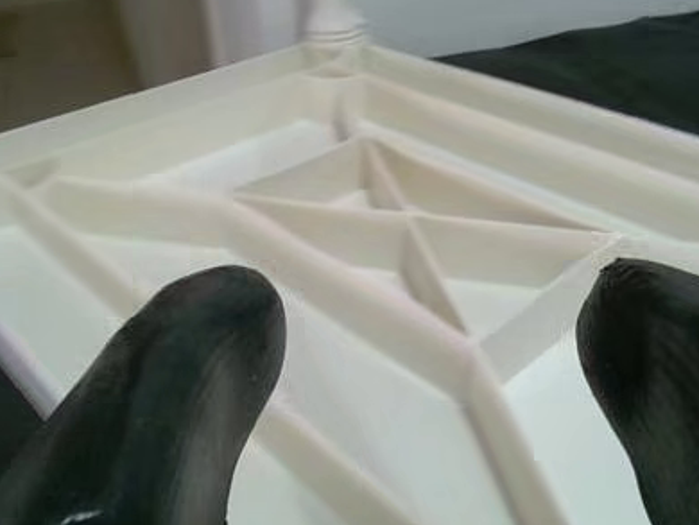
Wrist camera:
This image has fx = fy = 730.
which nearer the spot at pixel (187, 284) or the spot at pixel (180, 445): The spot at pixel (180, 445)
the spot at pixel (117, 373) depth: 7.1 cm
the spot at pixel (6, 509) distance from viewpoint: 6.0 cm
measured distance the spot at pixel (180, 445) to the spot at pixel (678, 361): 5.1 cm
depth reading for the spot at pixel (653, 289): 8.3 cm
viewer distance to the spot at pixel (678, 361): 7.5 cm
